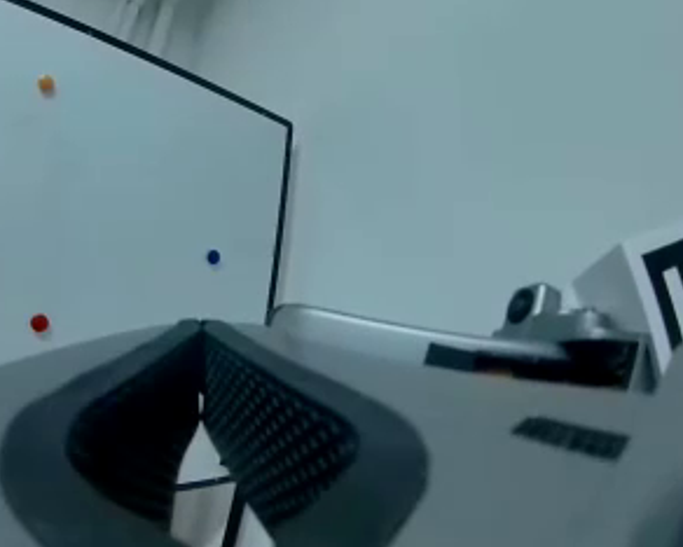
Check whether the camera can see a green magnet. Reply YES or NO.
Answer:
NO.
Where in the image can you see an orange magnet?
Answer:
(45, 87)
